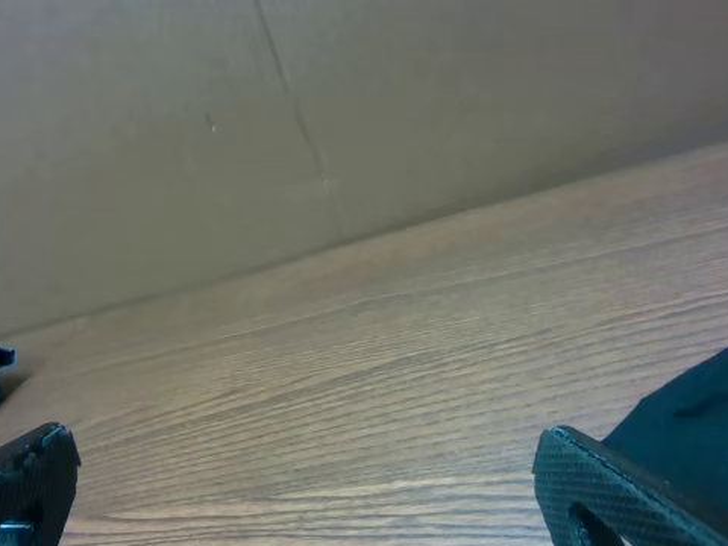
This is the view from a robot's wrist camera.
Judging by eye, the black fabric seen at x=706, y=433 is 24.9 cm from the camera.
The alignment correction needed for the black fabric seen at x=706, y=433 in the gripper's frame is 20.5 cm right and 10.8 cm down.
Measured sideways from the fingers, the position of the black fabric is 20.5 cm right.
